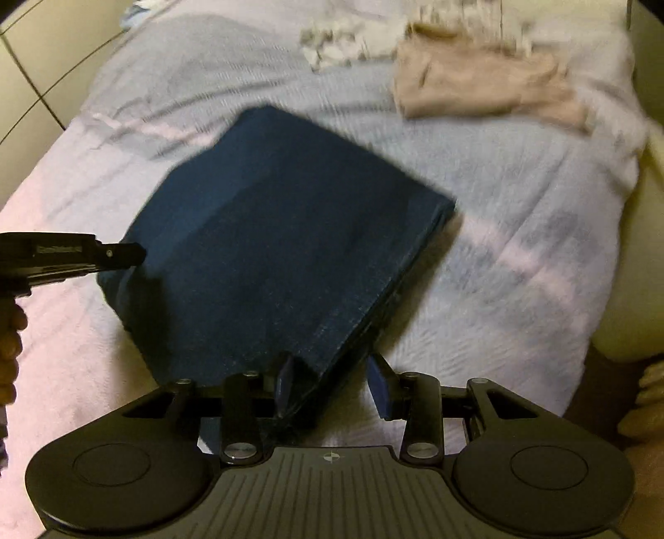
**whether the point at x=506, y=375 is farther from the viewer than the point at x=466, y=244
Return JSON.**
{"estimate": false}

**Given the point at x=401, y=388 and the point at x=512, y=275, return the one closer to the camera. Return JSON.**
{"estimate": "point at x=401, y=388"}

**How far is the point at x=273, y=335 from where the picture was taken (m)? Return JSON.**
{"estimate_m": 0.145}

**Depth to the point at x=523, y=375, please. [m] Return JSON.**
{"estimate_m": 0.166}

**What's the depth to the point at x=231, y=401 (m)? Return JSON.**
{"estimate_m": 0.076}

